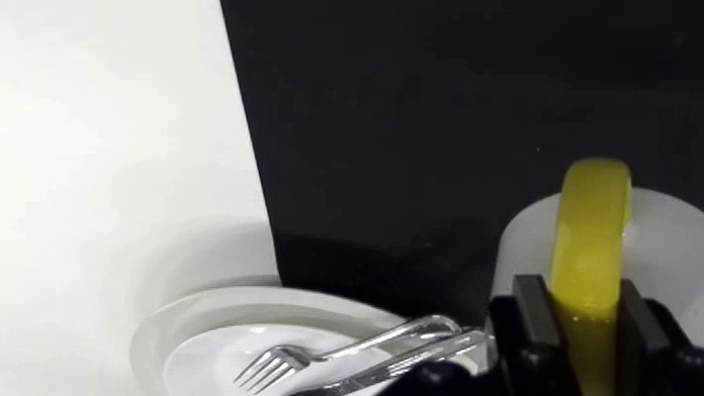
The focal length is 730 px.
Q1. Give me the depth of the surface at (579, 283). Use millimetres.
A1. 154 millimetres

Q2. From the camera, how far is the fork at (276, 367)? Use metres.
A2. 0.450 metres

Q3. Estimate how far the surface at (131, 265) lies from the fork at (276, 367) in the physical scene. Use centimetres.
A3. 10.4 centimetres

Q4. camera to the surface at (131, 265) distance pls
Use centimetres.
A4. 42.5 centimetres

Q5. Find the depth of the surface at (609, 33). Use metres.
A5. 0.265 metres

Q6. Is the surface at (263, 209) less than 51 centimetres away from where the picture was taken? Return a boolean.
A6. True

